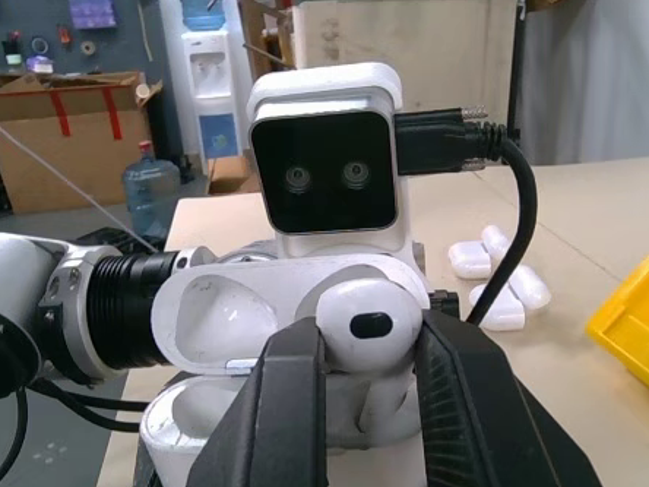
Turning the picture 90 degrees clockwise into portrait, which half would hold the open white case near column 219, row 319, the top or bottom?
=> Top
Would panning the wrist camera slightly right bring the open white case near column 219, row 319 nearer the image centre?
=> No
